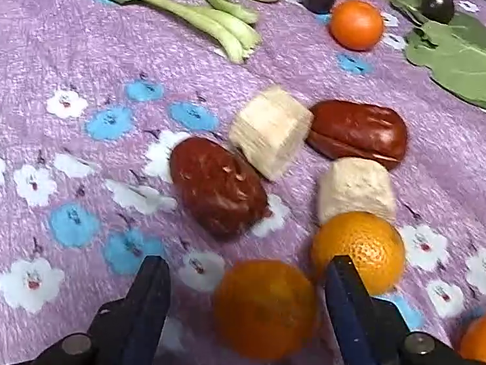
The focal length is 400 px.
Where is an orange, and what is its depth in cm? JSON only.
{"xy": [266, 309], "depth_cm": 11.2}
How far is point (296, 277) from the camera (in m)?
0.121
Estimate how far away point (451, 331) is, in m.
0.136
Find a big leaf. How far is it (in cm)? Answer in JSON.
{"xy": [473, 60], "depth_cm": 24.1}
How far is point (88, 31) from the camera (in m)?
0.218
